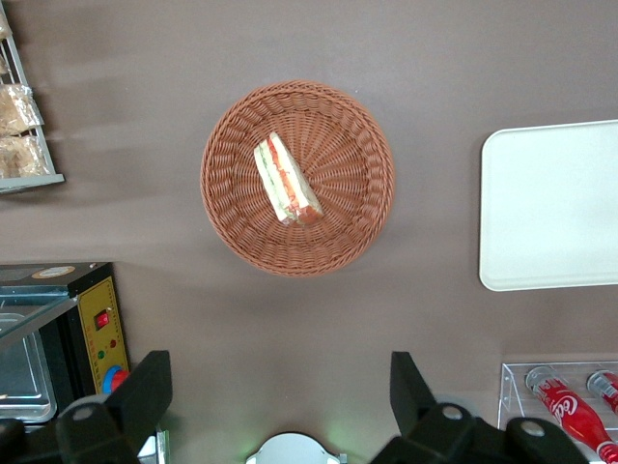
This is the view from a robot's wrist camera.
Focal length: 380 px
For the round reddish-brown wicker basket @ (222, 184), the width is 29 centimetres.
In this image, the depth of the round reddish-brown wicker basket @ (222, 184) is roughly 60 centimetres.
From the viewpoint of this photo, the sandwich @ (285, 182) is 52 centimetres away.
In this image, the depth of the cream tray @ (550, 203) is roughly 60 centimetres.
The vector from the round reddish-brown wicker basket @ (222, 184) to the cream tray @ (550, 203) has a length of 53 centimetres.
